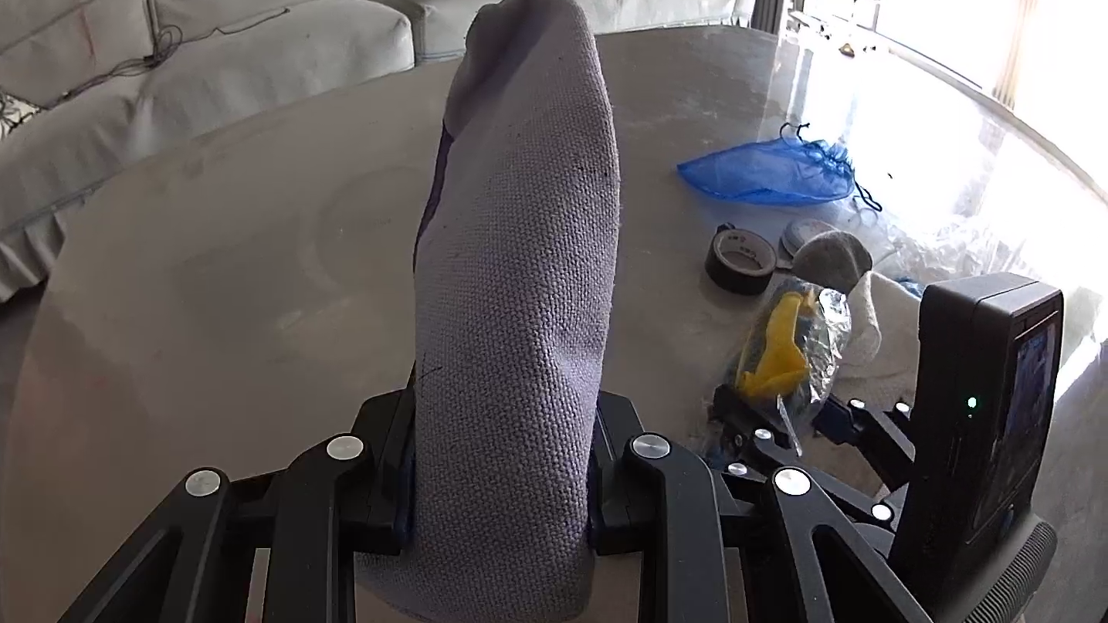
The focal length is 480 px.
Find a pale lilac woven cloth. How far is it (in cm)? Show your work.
Pixel: (522, 231)
Opposite edges: (415, 292), (608, 328)
Size in pixels = √((608 - 415)² + (328 - 292)²) = 196 px
Real size ≈ 3.7 cm
Depth = focal length · real size / size in pixels = 480 · 3.7 / 196 = 9.1 cm
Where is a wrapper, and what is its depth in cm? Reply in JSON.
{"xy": [792, 340], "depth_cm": 18.0}
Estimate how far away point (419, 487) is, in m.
0.07
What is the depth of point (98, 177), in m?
0.82
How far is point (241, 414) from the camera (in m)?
0.22
